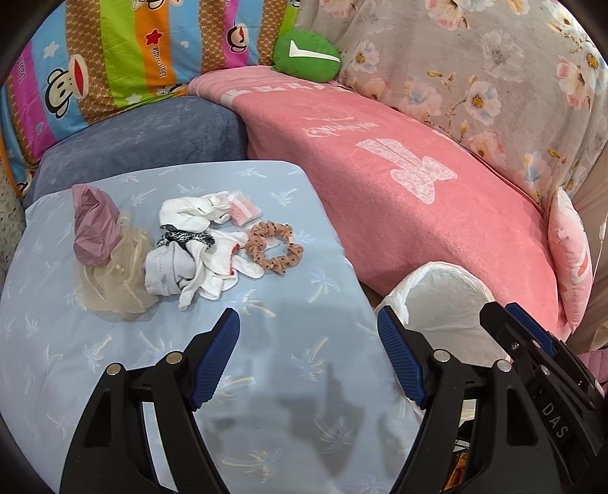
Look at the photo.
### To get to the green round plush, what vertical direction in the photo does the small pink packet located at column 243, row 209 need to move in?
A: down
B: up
B

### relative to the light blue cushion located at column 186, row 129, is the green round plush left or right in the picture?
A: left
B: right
B

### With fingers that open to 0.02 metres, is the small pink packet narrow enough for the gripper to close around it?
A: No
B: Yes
A

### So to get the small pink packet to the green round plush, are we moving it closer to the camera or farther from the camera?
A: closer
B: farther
B

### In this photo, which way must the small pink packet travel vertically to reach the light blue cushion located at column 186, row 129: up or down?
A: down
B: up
B

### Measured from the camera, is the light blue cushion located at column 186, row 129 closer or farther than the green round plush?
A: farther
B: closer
B

